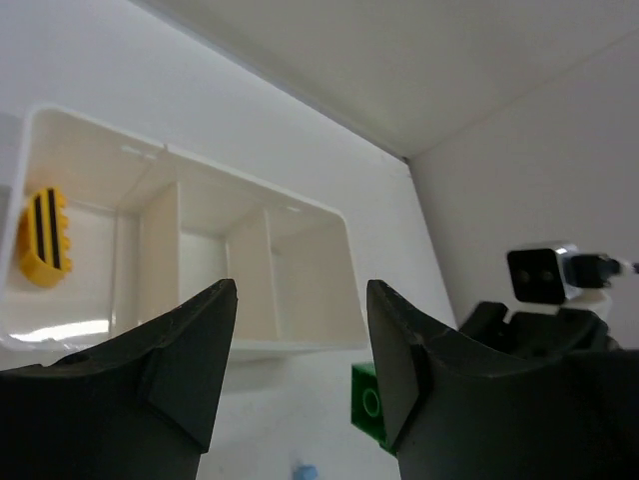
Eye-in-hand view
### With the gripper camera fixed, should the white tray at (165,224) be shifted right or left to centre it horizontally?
Right.

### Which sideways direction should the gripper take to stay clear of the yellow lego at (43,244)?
Right.

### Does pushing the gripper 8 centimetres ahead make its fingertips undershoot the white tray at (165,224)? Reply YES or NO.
YES.

